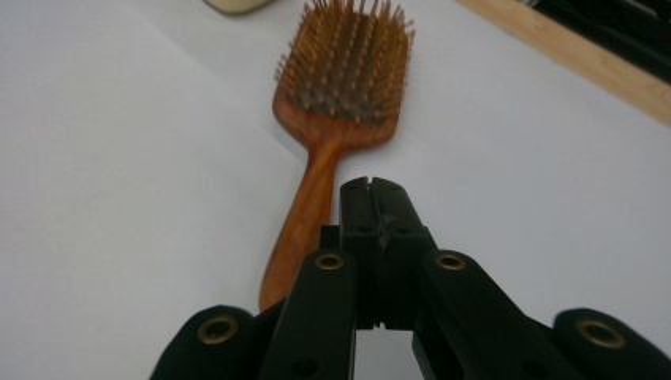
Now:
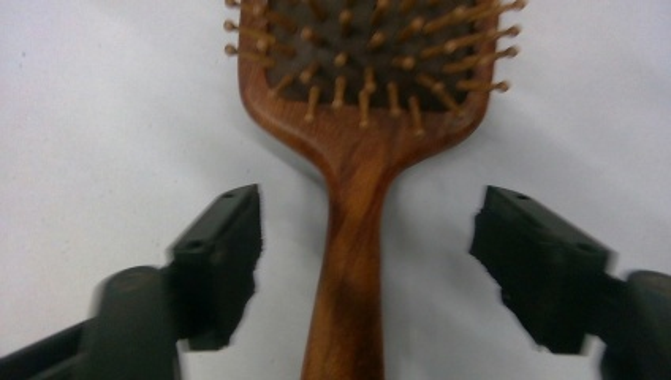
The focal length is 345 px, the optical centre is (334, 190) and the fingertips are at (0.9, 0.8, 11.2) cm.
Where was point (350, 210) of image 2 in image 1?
[319, 159]
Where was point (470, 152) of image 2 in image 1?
[388, 161]
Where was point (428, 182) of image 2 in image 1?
[363, 169]
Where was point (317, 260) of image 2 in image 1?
[298, 183]
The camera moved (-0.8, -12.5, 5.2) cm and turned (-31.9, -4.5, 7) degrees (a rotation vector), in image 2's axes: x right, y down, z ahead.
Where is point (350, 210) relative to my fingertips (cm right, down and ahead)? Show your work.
In image 1: (319, 159)
Lens distortion: small
Without the rotation = (319, 159) rotated by (31.9, 4.5, -7) degrees = (328, -69)
Parallax in y = -69 - 210 = -279 px
Pixels from centre = -69 - 190 = -259 px
Depth = (focal length * move down - pixels from centre * move ahead) / parallax = (345 * (-12.5) - (-259) * 5.2) / (-279) = (-4312.5 - (-1346.8)) / (-279) = -2965.7 / (-279) = 10.6 cm
Right of the camera = (x - centre x) * depth / focal length = (350 - 334) * 10.6 / 345 = 0.5 cm
Down from the camera = (y - centre y) * depth / focal length = (210 - 190) * 10.6 / 345 = 0.6 cm
Offset = (right, down, depth) - fingertips = (0.5, 0.6, 10.6) - (0.9, 0.8, 11.2) = (-0.4, -0.2, -0.6) cm
Between the fingers? yes
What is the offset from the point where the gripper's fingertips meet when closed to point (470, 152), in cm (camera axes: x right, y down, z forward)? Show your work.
In image 1: (388, 161)
Lens distortion: small
Without the rotation = (388, 161) rotated by (31.9, 4.5, -7) degrees = (415, -81)
Parallax in y = -81 - 152 = -233 px
Pixels from centre = -81 - 190 = -271 px
Depth = (focal length * move down - pixels from centre * move ahead) / parallax = (345 * (-12.5) - (-271) * 5.2) / (-233) = (-4312.5 - (-1409.2)) / (-233) = -2903.3 / (-233) = 12.5 cm
Right of the camera = (x - centre x) * depth / focal length = (470 - 334) * 12.5 / 345 = 4.9 cm
Down from the camera = (y - centre y) * depth / focal length = (152 - 190) * 12.5 / 345 = -1.4 cm
Offset = (right, down, depth) - fingertips = (4.9, -1.4, 12.5) - (0.9, 0.8, 11.2) = (4.0, -2.2, 1.3) cm
Between the fingers? no
